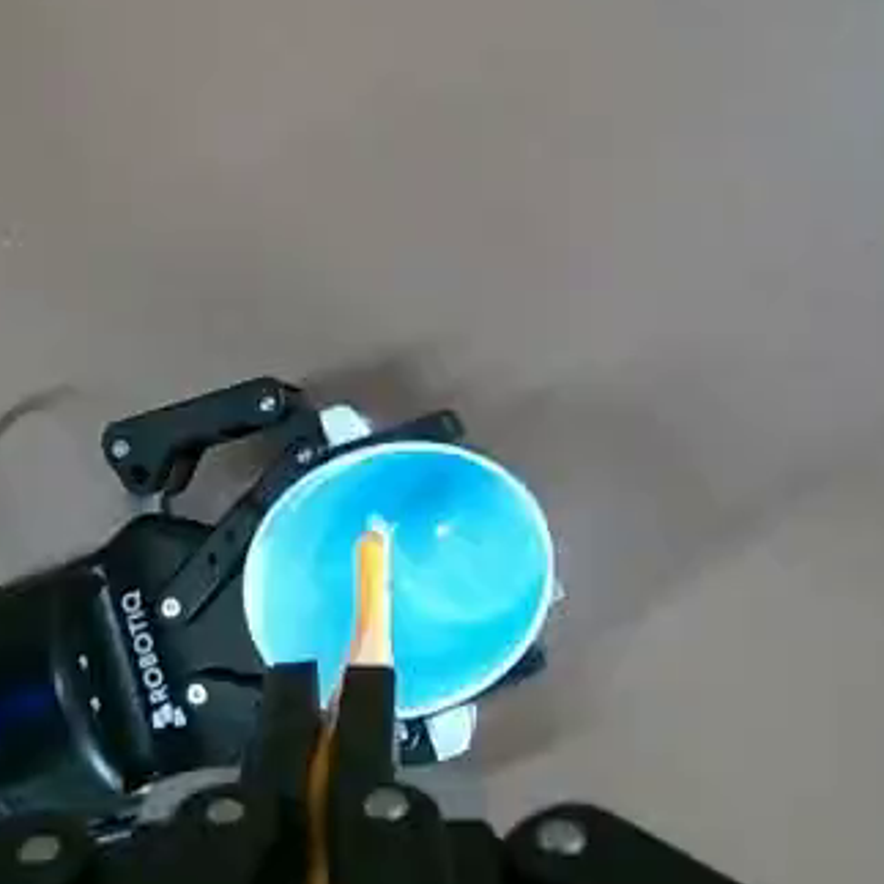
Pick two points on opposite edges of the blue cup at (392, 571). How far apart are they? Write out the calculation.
Real span ≈ 7.9 cm
Endpoints: (254, 537), (546, 610)
Span in pixels = √((546 - 254)² + (610 - 537)²) = 301 px
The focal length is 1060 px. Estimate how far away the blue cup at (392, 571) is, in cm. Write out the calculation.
Distance from the camera = focal length × real span / span in pixels = 1060 × 7.9 / 301 = 27.8 cm
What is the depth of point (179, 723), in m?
0.30
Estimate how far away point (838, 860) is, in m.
0.32
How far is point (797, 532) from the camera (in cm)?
32.3
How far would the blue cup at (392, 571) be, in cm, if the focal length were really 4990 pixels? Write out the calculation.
Distance from the camera = focal length × real span / span in pixels = 4990 × 7.9 / 301 = 131.0 cm
